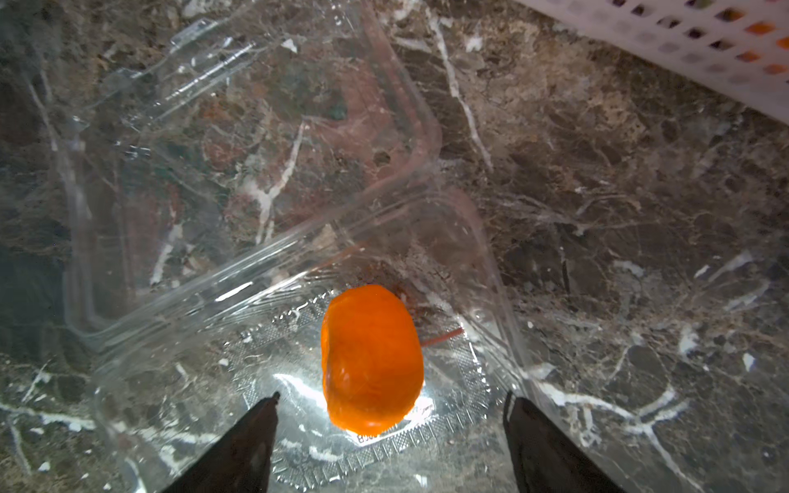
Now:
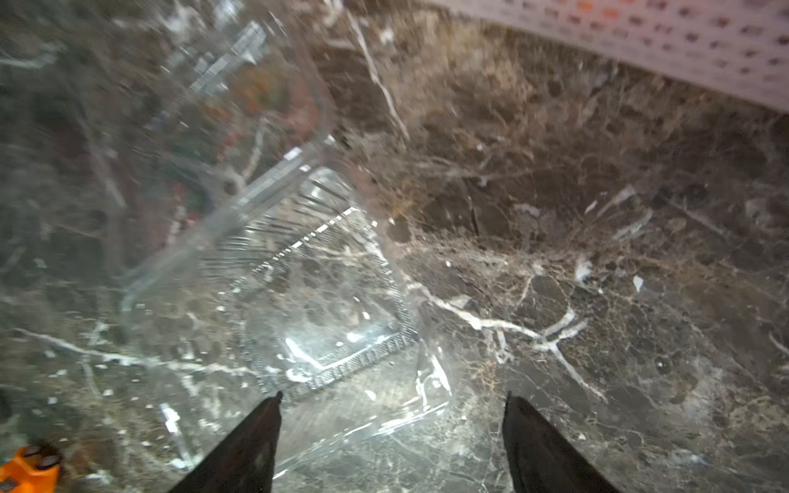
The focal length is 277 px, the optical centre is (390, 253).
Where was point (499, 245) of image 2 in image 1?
[593, 307]
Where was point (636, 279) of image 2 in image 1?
[747, 356]
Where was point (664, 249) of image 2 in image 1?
[778, 325]
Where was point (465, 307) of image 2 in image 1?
[547, 378]
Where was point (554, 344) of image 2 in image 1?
[649, 426]
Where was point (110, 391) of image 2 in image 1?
[48, 464]
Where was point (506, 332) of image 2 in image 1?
[593, 409]
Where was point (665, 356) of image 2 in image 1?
[772, 445]
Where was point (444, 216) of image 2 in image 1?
[530, 267]
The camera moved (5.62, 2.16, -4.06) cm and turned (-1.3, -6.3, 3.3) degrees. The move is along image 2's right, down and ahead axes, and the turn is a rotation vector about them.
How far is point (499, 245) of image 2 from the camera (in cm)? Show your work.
Same point in image 1: (593, 307)
Lens distortion: small
With the camera's turn undone = (593, 307) rotated by (1.3, 6.3, -3.3) degrees = (646, 292)
Disparity in x = 646 − 499 = 147 px
Pixels from centre = 646 − 390 = 256 px
Depth = (focal length × move right − pixels from centre × move ahead) / disparity = (277 × 5.62 − 256 × (-4.06)) / 147 = (1556.74 − (-1039.36)) / 147 = 2596.1 / 147 = 17.7 cm
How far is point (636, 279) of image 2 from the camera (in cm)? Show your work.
Same point in image 1: (747, 356)
Lens distortion: small
With the camera's turn undone = (747, 356) rotated by (1.3, 6.3, -3.3) degrees = (845, 341)
Disparity in x = 845 − 636 = 209 px
Pixels from centre = 845 − 390 = 455 px
Depth = (focal length × move right − pixels from centre × move ahead) / disparity = (277 × 5.62 − 455 × (-4.06)) / 209 = (1556.74 − (-1847.3)) / 209 = 3404.04 / 209 = 16.3 cm
